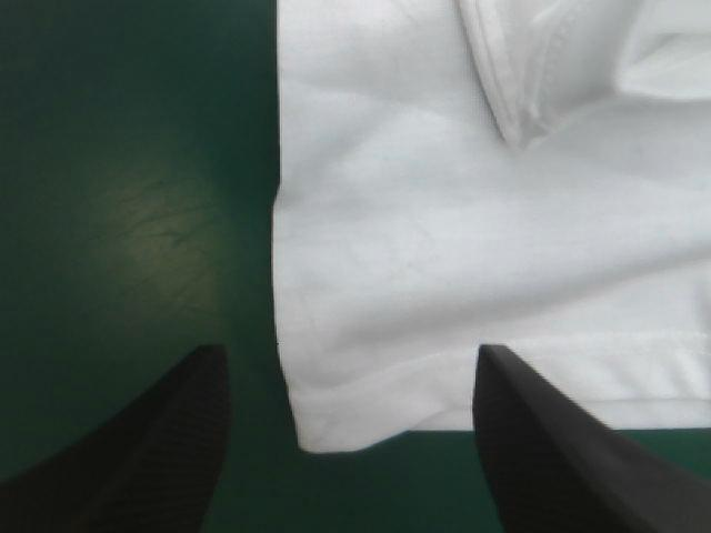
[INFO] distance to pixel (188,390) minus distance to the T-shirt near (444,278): -0.065 m
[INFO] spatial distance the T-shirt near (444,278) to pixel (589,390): 0.059 m
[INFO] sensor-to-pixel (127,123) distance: 0.149 m
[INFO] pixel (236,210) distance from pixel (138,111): 0.036 m
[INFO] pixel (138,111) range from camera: 0.148 m
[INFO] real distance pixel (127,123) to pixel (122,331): 0.062 m
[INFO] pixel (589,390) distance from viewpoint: 0.171 m
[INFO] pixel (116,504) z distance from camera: 0.066 m
